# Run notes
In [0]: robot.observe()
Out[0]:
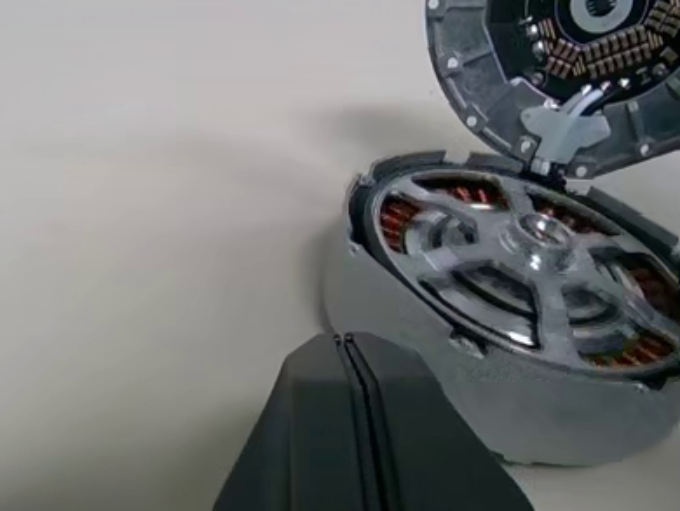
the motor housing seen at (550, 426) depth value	14 cm
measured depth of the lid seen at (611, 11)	18 cm
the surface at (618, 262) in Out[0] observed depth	17 cm
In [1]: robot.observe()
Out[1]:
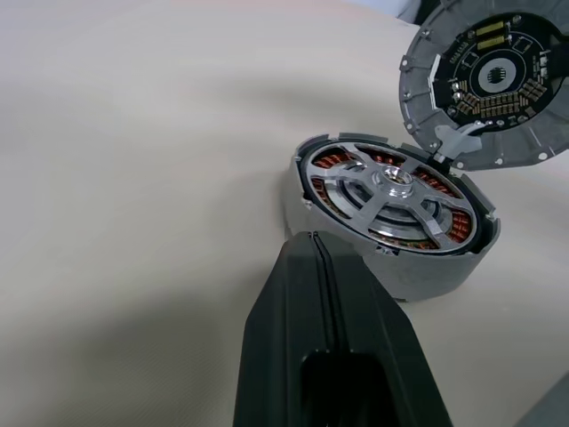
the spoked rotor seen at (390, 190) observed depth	15 cm
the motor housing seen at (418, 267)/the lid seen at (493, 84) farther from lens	the lid
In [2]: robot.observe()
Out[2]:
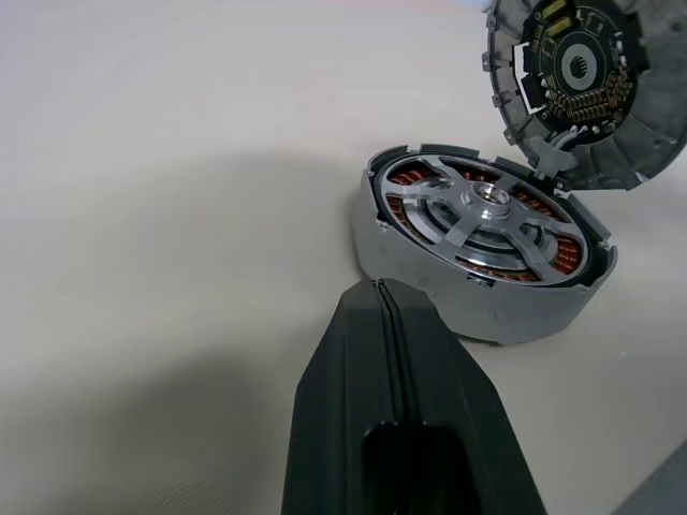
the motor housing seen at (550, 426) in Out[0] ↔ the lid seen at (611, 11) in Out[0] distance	10 cm
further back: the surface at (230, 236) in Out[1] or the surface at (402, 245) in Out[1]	the surface at (230, 236) in Out[1]
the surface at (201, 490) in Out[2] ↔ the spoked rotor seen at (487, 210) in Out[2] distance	12 cm
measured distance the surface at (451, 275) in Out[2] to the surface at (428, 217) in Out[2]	3 cm
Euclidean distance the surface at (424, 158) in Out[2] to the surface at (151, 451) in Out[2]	14 cm
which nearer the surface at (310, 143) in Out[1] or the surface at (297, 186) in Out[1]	the surface at (297, 186) in Out[1]
